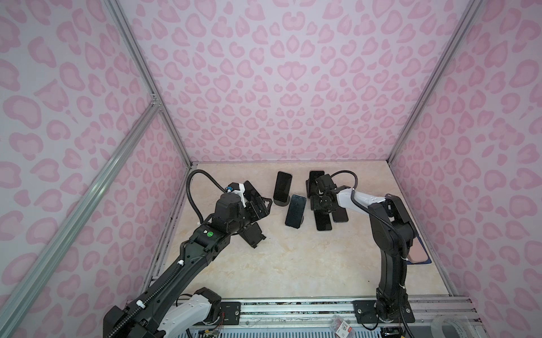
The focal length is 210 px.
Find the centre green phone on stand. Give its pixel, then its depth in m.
(297, 206), 0.940 m
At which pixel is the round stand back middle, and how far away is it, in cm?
(280, 203), 103.5 cm
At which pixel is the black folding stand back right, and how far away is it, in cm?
(308, 195), 107.4 cm
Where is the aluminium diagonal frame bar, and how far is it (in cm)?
(154, 110), 88.3 cm
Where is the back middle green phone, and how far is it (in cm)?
(283, 180), 96.8 cm
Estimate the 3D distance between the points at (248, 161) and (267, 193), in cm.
26.5
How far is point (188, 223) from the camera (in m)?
0.990
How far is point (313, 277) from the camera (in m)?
0.831
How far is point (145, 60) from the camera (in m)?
0.833
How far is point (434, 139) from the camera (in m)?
0.938
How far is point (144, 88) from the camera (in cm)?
87.3
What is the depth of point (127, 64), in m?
0.779
